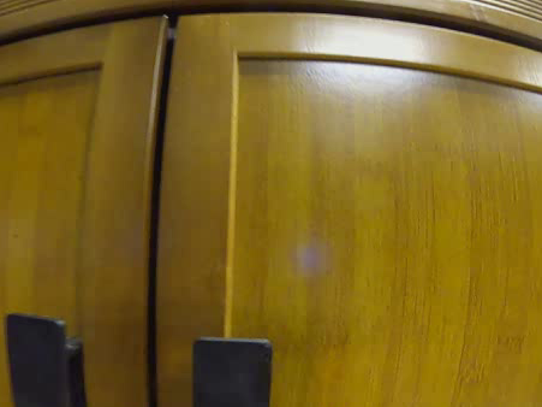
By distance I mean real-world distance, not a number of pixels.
Prompt: How far is the spot at pixel (222,46) away from the spot at pixel (178,169)?
Response: 7.8 centimetres

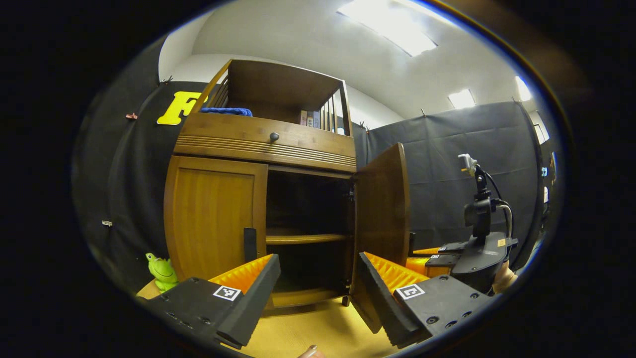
Prompt: How far is the spot at pixel (198,113) away from the spot at pixel (397,284)?
Response: 58.5 centimetres

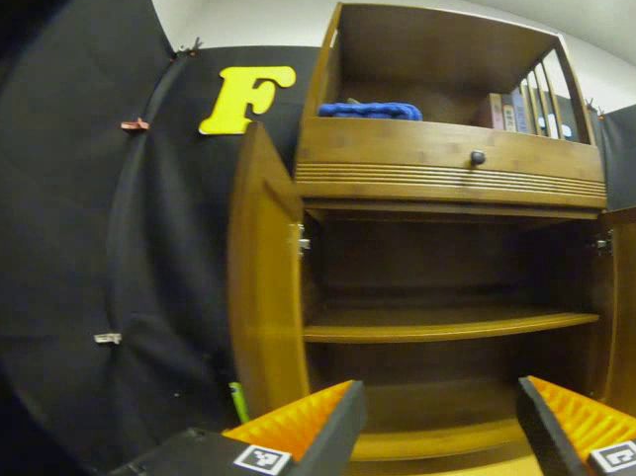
Prompt: How far is the spot at pixel (478,26) away from the spot at pixel (590,351)?
Response: 94.1 centimetres

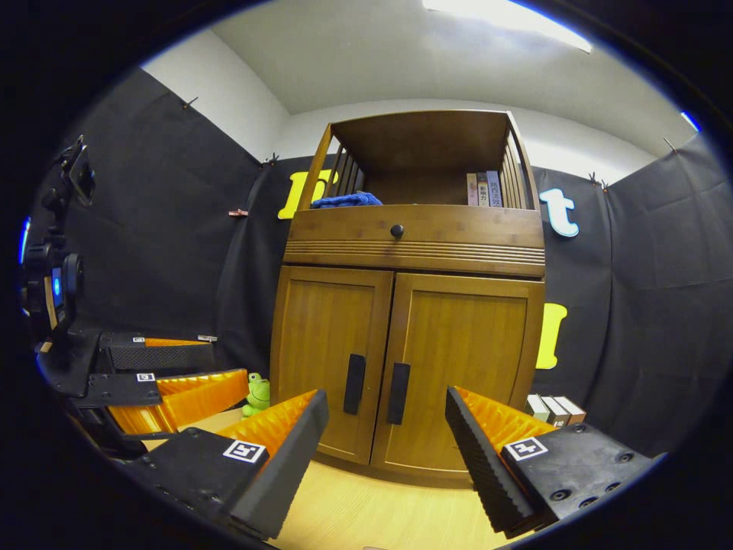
Prompt: How far is the spot at pixel (271,370) away from the spot at pixel (360,228)?
Response: 43.1 centimetres

